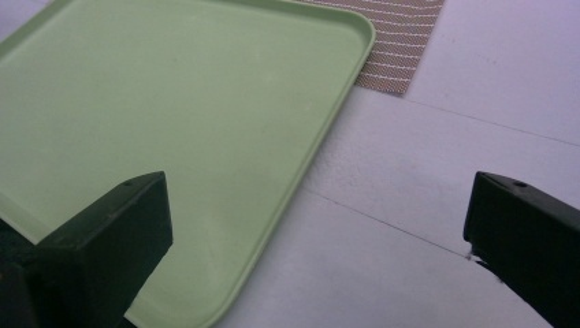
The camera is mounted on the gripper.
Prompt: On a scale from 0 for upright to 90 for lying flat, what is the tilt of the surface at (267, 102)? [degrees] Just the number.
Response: 89

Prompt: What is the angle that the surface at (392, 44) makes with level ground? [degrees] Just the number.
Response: 3

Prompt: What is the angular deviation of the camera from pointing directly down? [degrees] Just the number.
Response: 29

